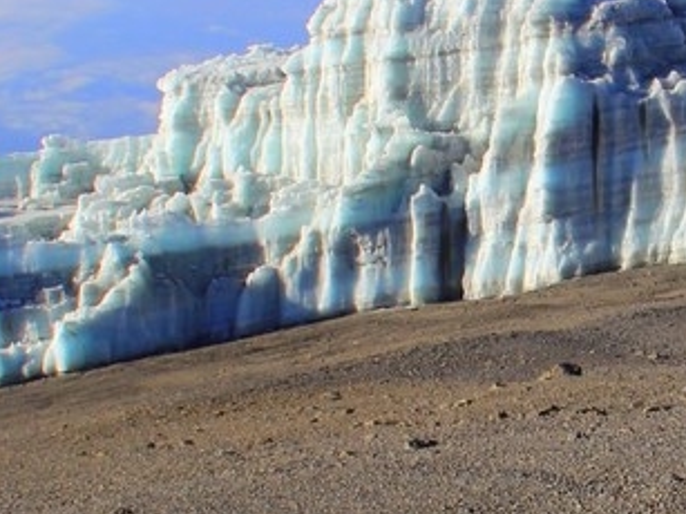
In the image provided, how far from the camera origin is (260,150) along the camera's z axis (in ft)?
97.1

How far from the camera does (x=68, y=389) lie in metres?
24.4

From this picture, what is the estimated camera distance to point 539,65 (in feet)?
88.9

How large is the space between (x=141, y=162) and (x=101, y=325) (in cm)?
615

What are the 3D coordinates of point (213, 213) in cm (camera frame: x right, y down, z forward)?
(-139, -47, 2819)

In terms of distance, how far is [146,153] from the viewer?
3155 cm

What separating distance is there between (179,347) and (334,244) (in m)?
1.96

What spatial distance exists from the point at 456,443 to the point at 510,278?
28.8 ft

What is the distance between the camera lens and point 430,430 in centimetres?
1901

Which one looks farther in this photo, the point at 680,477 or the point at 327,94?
the point at 327,94

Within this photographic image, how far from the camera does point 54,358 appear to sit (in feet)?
83.5

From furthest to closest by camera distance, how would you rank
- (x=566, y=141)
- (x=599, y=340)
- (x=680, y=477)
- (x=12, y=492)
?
(x=566, y=141)
(x=599, y=340)
(x=12, y=492)
(x=680, y=477)

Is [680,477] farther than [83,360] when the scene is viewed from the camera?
No

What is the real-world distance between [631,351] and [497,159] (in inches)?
215

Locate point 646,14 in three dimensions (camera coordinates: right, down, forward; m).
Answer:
(3.27, -2.62, 27.57)

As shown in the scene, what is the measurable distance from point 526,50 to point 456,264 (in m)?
2.40

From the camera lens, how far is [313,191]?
27746 mm

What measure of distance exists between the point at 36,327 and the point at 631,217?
245 inches

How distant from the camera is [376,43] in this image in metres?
28.4

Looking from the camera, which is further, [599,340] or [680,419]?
[599,340]

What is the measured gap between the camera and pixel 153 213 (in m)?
27.7

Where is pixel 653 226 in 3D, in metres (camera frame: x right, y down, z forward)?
(3.27, -0.32, 26.96)

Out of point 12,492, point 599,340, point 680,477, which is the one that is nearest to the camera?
point 680,477
